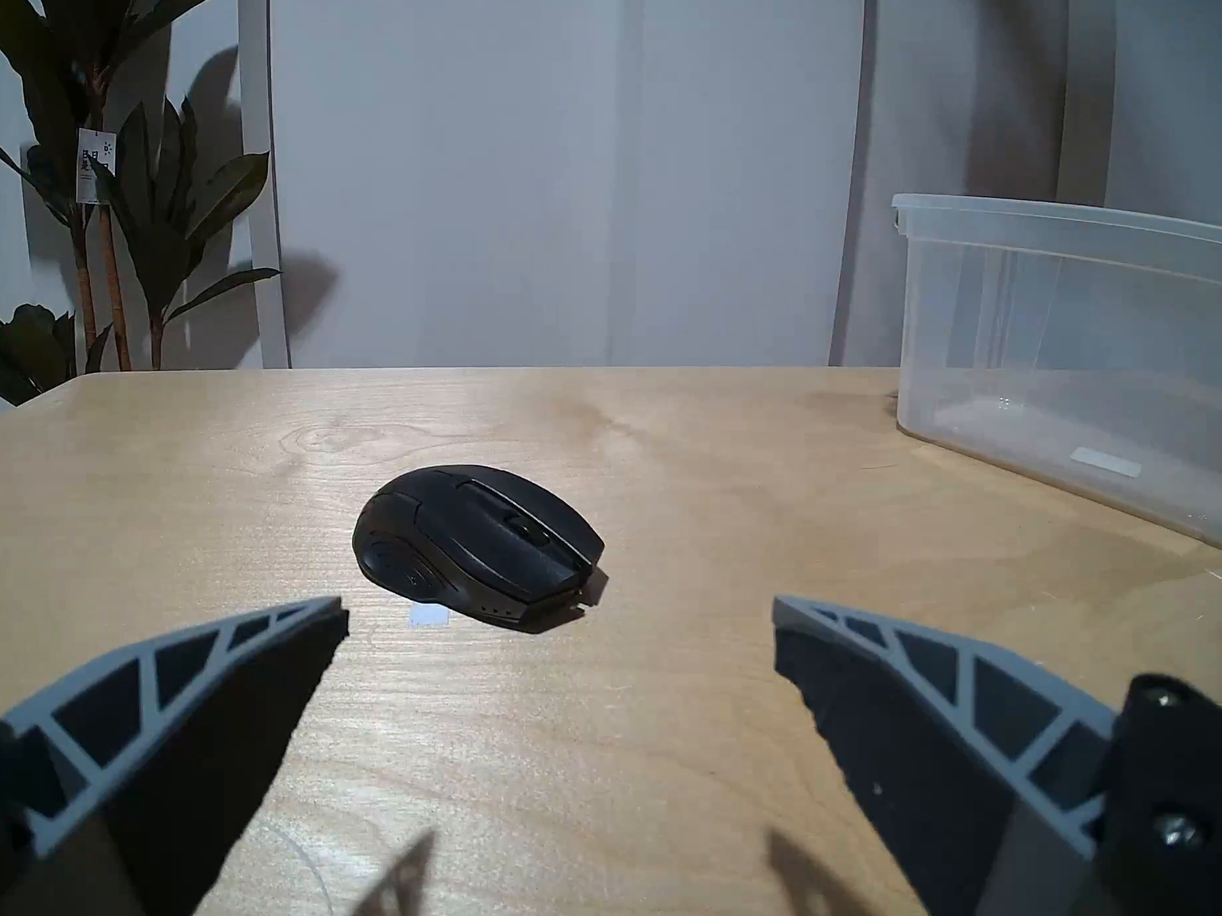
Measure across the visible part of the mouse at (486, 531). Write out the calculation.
Actual size ≈ 6.2 cm
Opposite edges: (462, 613), (505, 471)
Size in pixels = √((505 − 462)² + (613 − 471)²) = 148 px
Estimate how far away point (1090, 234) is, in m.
0.309
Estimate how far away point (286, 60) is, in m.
1.318
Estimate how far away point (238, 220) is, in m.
1.236
